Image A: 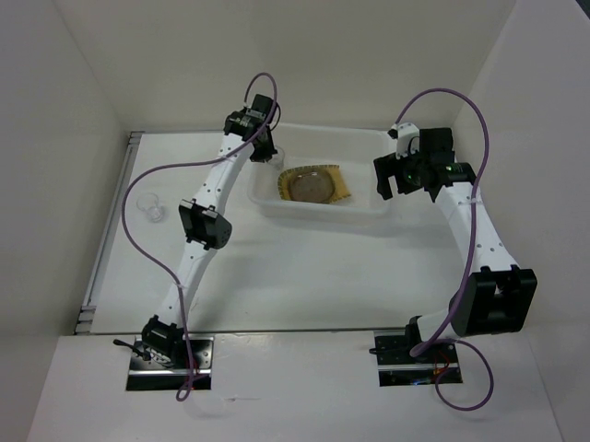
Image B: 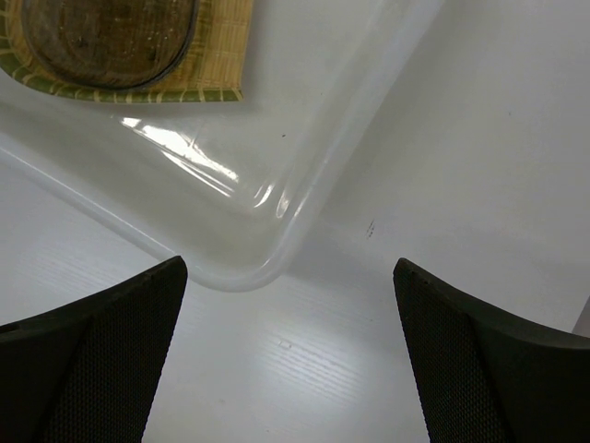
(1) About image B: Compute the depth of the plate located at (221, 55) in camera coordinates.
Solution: approx. 29.7 centimetres
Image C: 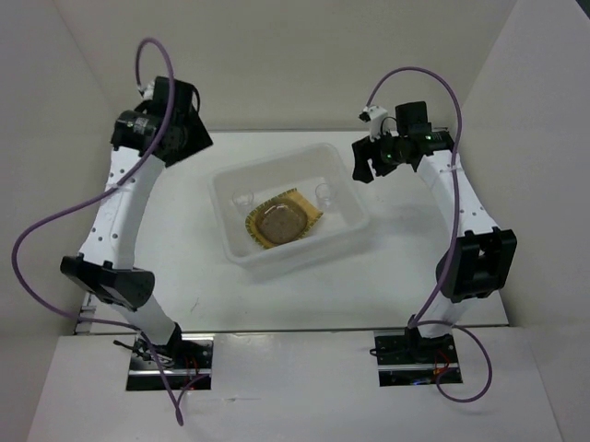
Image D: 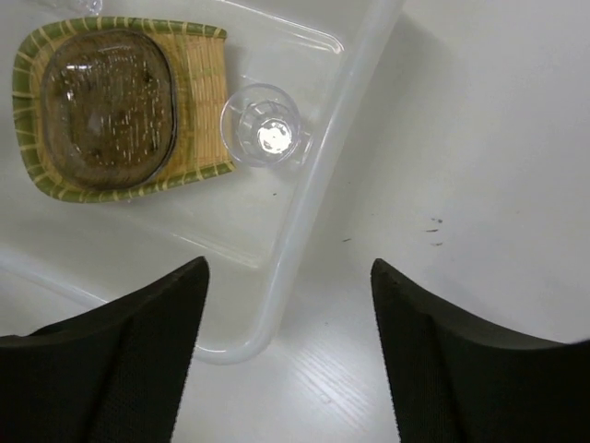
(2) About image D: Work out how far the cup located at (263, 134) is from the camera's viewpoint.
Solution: approx. 35.1 centimetres
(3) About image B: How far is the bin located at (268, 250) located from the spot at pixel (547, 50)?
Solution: approx. 32.8 centimetres
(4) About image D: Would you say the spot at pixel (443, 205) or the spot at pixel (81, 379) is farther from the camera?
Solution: the spot at pixel (443, 205)
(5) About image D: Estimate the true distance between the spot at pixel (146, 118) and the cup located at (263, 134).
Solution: approx. 10.7 centimetres
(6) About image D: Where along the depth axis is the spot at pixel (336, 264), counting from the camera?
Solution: approx. 35.6 centimetres
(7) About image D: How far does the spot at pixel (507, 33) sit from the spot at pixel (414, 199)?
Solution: approx. 16.6 centimetres
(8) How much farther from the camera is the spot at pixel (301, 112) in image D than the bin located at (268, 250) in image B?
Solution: 12.8 centimetres
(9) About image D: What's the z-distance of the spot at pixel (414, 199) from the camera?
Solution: approx. 34.1 centimetres
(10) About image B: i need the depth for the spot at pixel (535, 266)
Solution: approx. 35.3 centimetres
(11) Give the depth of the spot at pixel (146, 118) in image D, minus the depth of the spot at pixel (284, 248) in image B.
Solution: 11.1 centimetres
